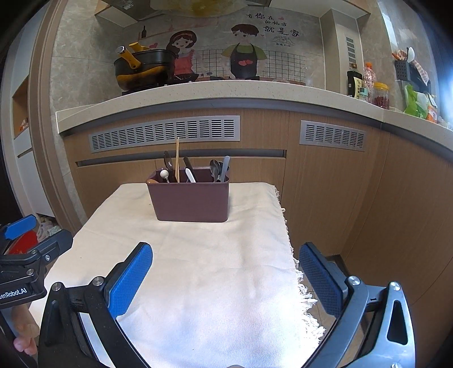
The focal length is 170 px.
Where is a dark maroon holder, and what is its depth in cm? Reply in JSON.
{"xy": [202, 201], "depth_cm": 37.0}
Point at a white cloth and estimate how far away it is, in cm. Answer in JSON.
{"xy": [219, 298], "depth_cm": 23.1}
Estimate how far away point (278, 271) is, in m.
0.267
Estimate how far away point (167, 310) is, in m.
0.208
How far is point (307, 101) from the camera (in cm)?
41.9
